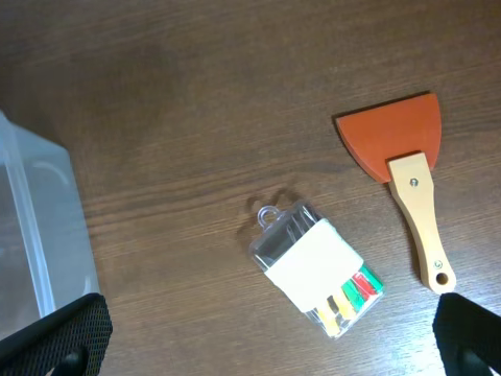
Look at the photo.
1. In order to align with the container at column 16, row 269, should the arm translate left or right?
left
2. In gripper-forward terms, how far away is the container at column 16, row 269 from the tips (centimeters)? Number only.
18.7
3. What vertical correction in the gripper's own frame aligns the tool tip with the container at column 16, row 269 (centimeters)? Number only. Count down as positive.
13.6
